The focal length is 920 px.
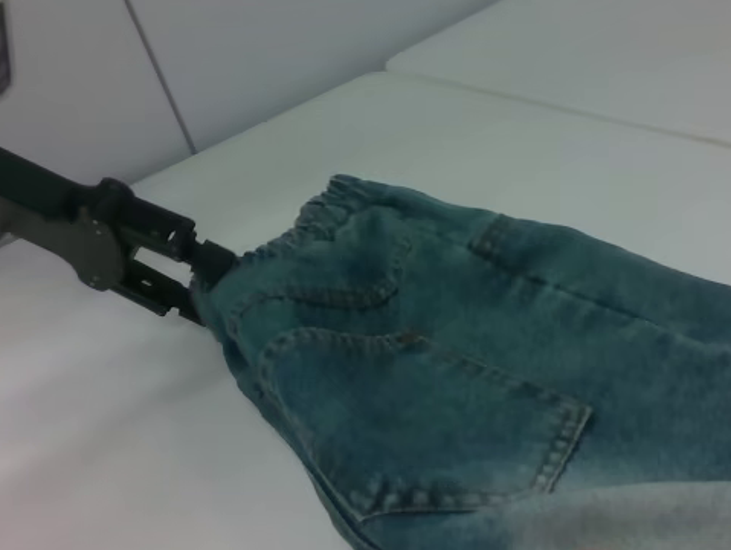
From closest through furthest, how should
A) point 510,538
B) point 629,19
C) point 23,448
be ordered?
1. point 510,538
2. point 23,448
3. point 629,19

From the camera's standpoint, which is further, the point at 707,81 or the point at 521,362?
the point at 707,81

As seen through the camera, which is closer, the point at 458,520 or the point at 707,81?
the point at 458,520

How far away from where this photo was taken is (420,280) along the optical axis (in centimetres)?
52.2

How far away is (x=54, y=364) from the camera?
0.596 m

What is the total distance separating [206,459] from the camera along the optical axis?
1.519 ft

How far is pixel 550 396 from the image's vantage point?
0.417 m

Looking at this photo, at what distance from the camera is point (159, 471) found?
1.534 feet

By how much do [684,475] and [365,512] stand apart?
12.7 centimetres

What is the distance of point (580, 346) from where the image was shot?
44.0 cm

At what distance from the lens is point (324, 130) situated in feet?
2.647

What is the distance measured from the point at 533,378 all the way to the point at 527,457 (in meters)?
0.053

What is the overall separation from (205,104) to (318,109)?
105 mm

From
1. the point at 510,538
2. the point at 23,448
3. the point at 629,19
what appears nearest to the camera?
the point at 510,538

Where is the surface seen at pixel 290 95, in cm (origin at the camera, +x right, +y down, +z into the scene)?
(-7.3, -17.4, 89.3)

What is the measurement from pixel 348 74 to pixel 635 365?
1.871 feet

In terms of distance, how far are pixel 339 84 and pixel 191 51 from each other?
151 mm

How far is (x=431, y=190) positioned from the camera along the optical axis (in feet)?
2.102

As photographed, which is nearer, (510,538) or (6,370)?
(510,538)

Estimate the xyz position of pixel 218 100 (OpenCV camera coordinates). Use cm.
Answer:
(-13.7, -16.3, 86.1)

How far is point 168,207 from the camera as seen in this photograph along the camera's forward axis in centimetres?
77.0

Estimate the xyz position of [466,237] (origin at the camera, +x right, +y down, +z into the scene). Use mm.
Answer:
(59, -22, 541)

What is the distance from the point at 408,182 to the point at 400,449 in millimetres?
289
